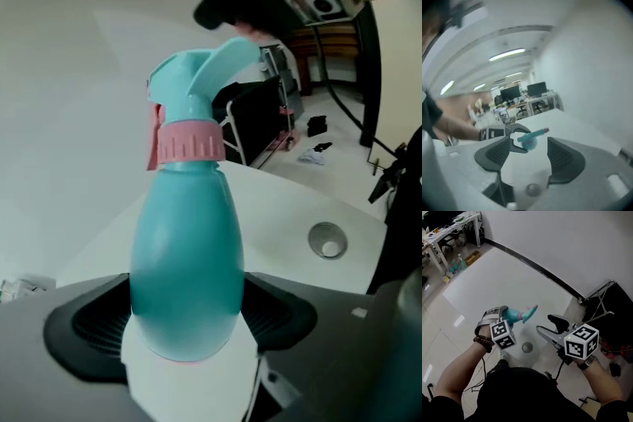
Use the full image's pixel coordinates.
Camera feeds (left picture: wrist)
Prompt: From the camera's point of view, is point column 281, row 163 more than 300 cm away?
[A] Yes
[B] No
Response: [B] No

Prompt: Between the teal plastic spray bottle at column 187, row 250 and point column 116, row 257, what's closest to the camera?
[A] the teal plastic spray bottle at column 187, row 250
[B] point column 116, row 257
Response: [A] the teal plastic spray bottle at column 187, row 250

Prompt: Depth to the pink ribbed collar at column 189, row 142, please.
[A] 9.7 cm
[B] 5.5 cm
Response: [B] 5.5 cm

